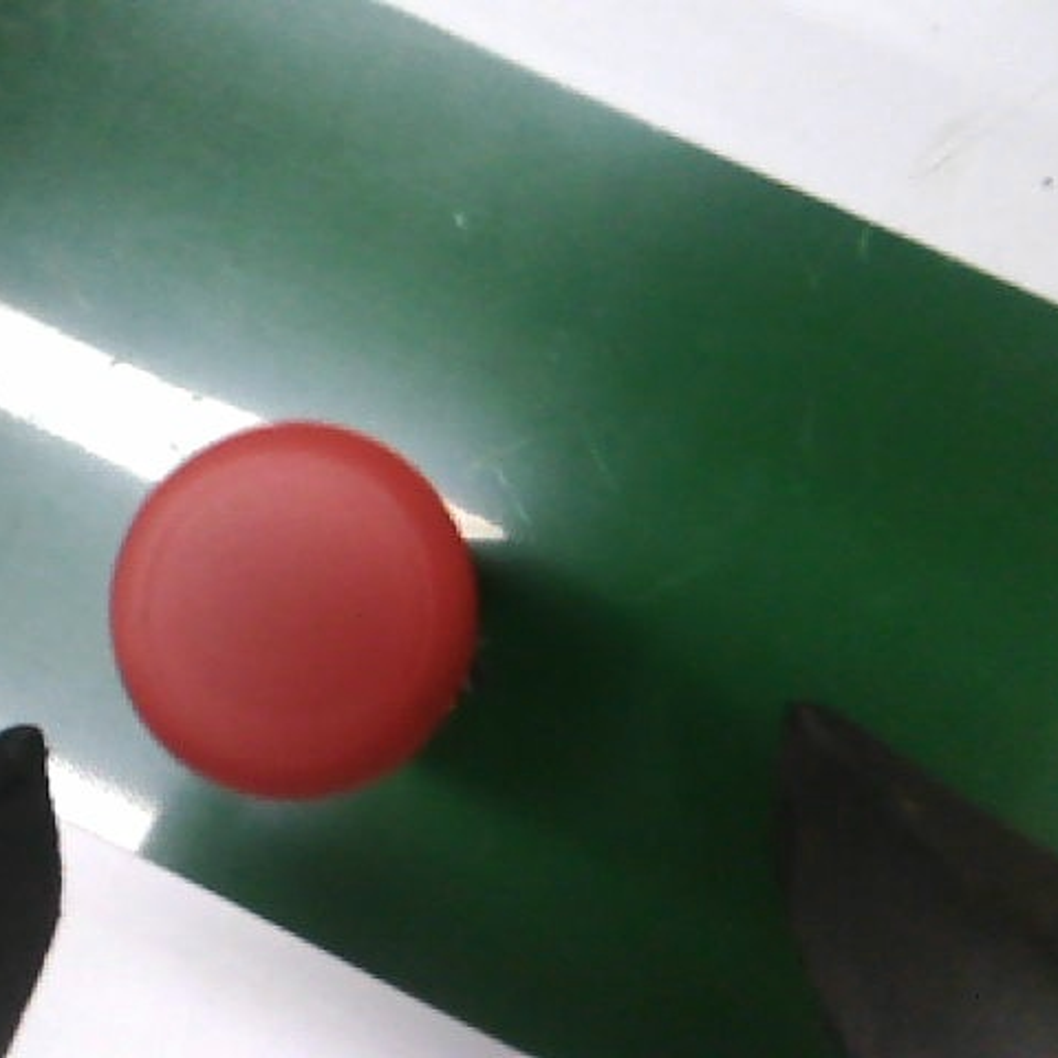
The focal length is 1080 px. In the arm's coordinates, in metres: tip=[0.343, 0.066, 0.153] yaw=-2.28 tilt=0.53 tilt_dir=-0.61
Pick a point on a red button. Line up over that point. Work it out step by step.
Red button: pixel (294, 596)
Spot straight below the gripper: (447, 760)
Gap right in the picture ≈ -0.012 m
Gap up in the picture ≈ 0.021 m
Picture right, in the arm's axes = (cos(yaw), sin(yaw)) = (cos(-2.28), sin(-2.28)) = (-0.651, -0.759)
Picture up, in the arm's axes = (-sin(yaw), cos(yaw)) = (0.759, -0.651)
Move = gap right × picture right + gap up × picture up = -0.012 × (-0.651, -0.759) + 0.021 × (0.759, -0.651) = (0.024, -0.005) m
Target = tip + move = (0.343, 0.066) + (0.024, -0.005) = (0.367, 0.061) m
Length of the move = √(0.024² + (-0.005)²) = 0.025 m
Already lined up (within 0.02 m)? 0.025 ≥ 0.02, so no
